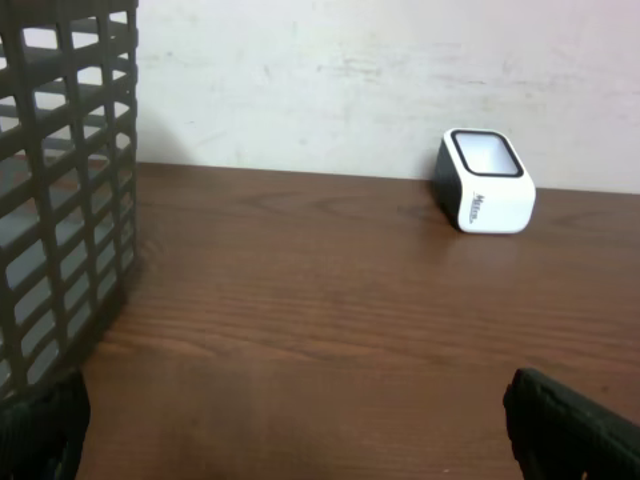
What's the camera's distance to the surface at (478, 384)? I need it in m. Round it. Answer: I'd estimate 0.32 metres.
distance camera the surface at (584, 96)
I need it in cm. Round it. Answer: I'd estimate 59 centimetres.
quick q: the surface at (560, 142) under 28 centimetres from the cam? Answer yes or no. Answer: No.
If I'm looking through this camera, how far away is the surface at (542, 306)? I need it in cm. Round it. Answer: Roughly 42 centimetres from the viewpoint.
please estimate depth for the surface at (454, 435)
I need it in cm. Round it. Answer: That's 29 centimetres.
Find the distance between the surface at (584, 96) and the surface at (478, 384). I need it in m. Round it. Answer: Around 0.46 metres.
